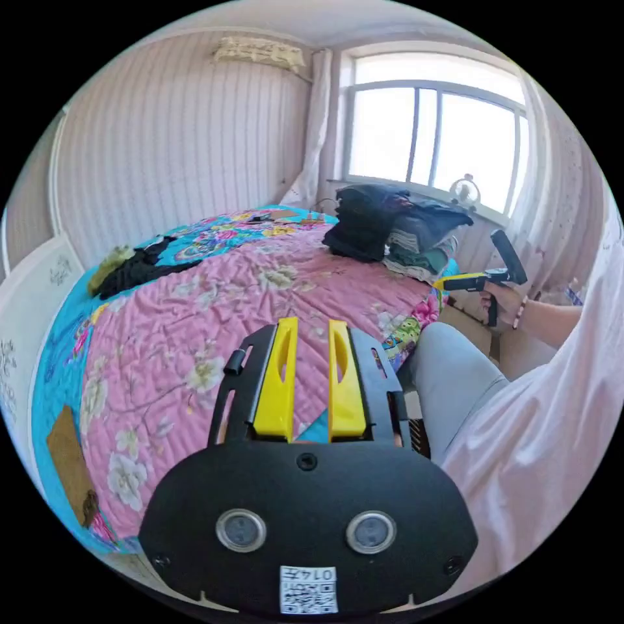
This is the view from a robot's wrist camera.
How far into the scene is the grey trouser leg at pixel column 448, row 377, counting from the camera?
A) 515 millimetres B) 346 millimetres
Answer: B) 346 millimetres
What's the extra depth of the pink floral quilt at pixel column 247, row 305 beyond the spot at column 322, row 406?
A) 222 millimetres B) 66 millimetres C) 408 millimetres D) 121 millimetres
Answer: A) 222 millimetres
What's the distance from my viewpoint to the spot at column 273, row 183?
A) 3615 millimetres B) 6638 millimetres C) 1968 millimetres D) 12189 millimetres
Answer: C) 1968 millimetres
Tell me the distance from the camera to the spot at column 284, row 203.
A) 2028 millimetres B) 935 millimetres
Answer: A) 2028 millimetres
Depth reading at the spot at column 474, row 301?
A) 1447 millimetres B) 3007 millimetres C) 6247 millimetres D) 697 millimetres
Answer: A) 1447 millimetres
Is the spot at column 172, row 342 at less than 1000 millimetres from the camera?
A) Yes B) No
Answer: A) Yes
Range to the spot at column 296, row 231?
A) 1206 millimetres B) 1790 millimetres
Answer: A) 1206 millimetres
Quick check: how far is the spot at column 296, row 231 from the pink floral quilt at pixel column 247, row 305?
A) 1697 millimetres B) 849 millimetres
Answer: B) 849 millimetres
